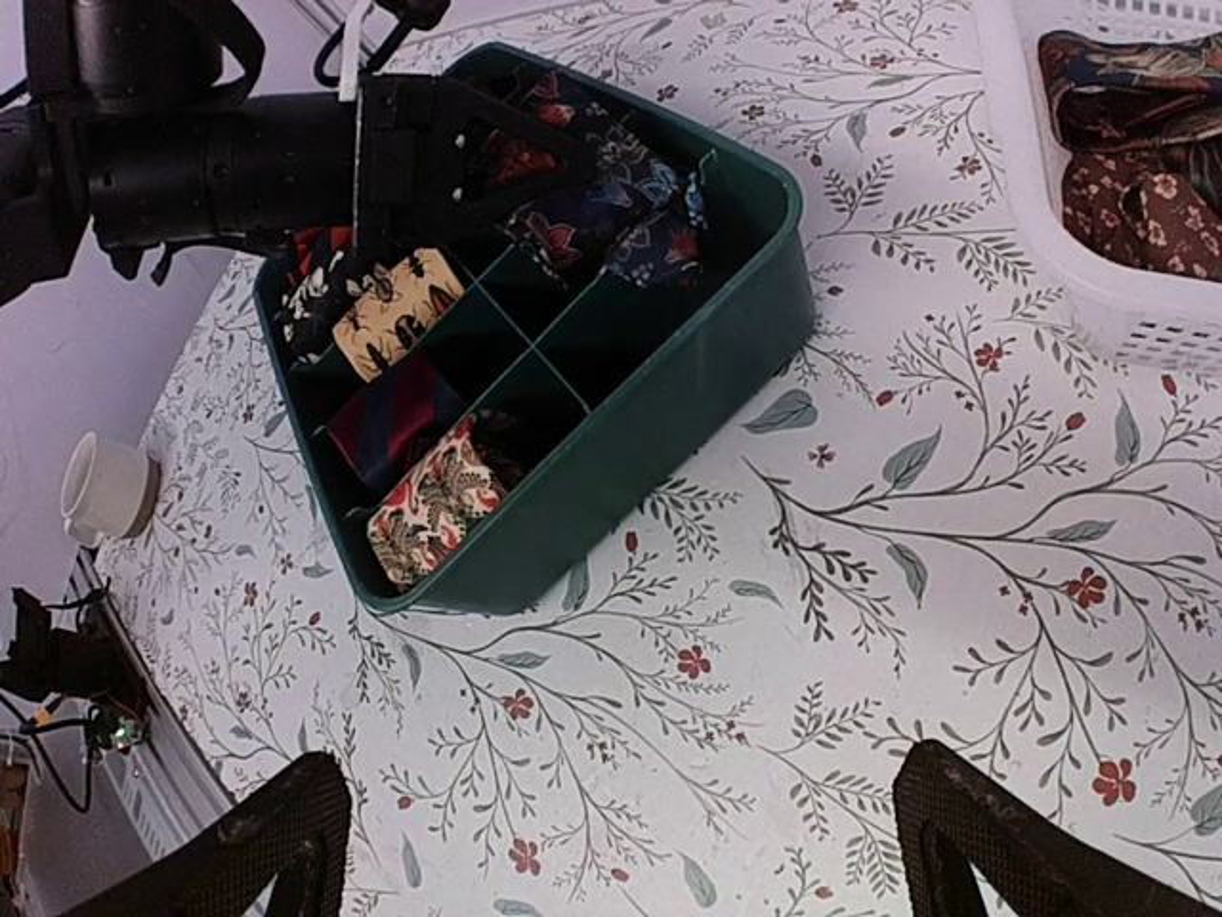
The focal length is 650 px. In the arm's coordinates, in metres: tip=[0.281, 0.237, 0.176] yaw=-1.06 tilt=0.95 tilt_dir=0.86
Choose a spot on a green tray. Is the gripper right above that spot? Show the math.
Green tray: at (642, 371)
Spot straight below the gripper: (810, 745)
Gap right in the image ~ -0.028 m
Gap up in the image ~ 0.127 m
Image right, in the arm's axes = (cos(yaw), sin(yaw)) = (cos(-1.06), sin(-1.06)) = (0.489, -0.872)
Image up, in the arm's axes = (-sin(yaw), cos(yaw)) = (0.872, 0.489)
Move = gap right * image right + gap up * image up = -0.028 * (0.489, -0.872) + 0.127 * (0.872, 0.489) = (0.097, 0.087) m
New position = tip + move = (0.281, 0.237) + (0.097, 0.087) = (0.378, 0.324) m
Distance to move = sqrt(0.097**2 + 0.087**2) = 0.130 m
Lined up (within 0.02 m)? 0.130 >= 0.02, so no
